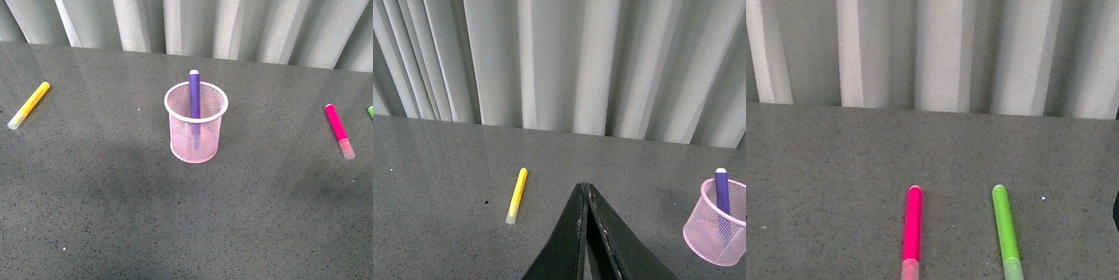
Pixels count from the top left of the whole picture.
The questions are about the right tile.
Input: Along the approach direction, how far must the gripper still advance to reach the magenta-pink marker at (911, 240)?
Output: about 21.7cm
